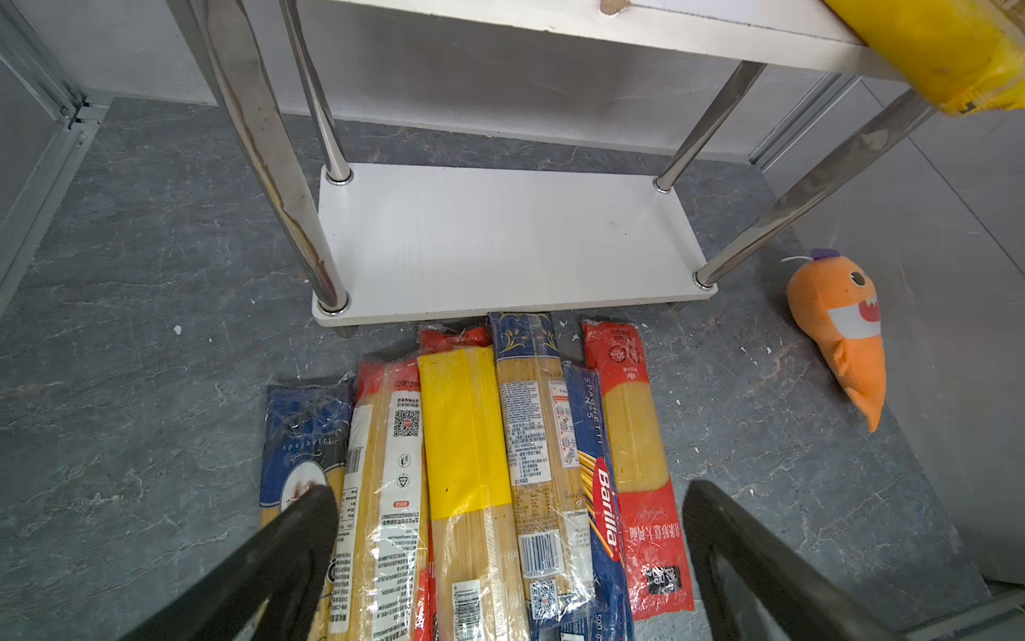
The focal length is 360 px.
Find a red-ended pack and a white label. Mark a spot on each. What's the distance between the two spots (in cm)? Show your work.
Red-ended pack: at (649, 510), depth ≈ 37.7 cm
White label: at (521, 397), depth ≈ 36.0 cm
Difference across the image ≈ 17.8 cm
Depth difference = 37.7 - 36.0 = 1.7 cm
Distance = √(difference across the image² + depth difference²) = √(17.8² + 1.7²) = 17.9 cm
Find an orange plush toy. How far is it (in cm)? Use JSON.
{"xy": [830, 292], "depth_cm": 50.9}
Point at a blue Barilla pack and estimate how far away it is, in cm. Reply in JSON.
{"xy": [610, 622], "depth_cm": 30.8}
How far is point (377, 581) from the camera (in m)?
0.291
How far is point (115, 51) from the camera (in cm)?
46.7
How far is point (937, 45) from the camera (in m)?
0.169
